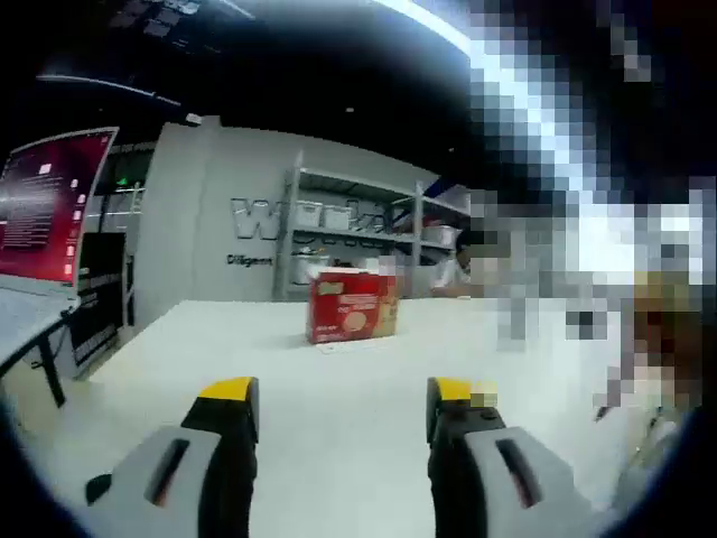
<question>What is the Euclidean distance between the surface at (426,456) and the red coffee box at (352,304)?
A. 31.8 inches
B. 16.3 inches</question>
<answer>B</answer>
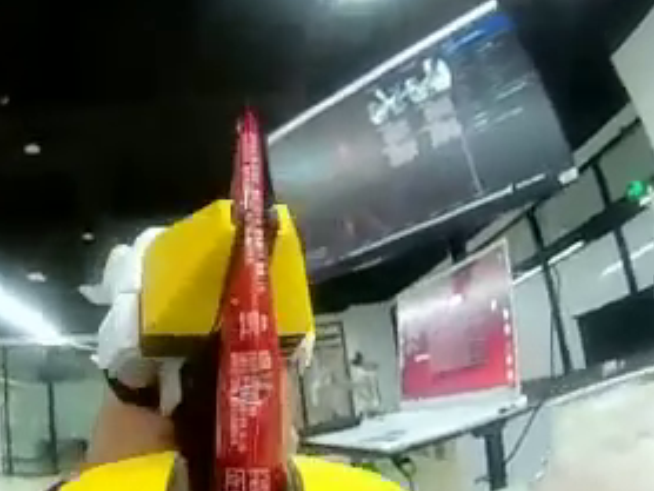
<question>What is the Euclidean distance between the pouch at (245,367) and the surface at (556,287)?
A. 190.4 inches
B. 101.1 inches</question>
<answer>A</answer>
